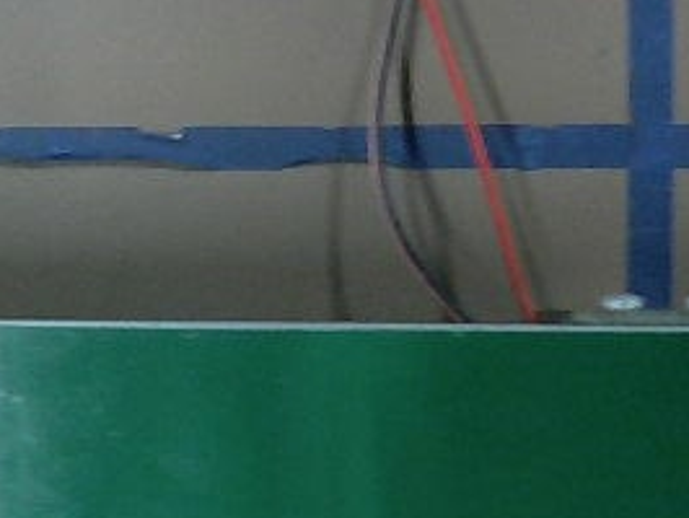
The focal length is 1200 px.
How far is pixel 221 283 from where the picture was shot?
0.28 m

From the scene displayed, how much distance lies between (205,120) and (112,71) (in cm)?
2.5

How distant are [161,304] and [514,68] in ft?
0.32

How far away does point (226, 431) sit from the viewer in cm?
20.5

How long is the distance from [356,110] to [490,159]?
3.3cm

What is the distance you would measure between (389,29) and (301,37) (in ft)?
0.07

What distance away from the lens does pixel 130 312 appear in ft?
0.91

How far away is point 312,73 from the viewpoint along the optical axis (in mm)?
279

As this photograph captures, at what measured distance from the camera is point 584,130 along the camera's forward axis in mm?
276

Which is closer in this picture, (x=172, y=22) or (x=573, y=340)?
(x=573, y=340)

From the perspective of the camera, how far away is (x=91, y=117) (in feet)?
0.92

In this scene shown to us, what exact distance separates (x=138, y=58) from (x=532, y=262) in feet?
0.34

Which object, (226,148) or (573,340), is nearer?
(573,340)

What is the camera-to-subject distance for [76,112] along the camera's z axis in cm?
28.1

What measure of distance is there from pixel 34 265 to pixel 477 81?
0.11 metres

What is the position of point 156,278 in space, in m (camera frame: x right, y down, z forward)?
(-0.044, 0.005, 0.278)

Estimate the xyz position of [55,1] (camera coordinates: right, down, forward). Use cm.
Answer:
(-6.7, -6.0, 28.2)

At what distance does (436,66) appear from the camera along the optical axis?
278mm

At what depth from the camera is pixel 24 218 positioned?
0.28 meters

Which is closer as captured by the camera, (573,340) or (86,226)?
(573,340)

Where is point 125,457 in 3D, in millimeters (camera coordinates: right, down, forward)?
(-38, 34, 205)
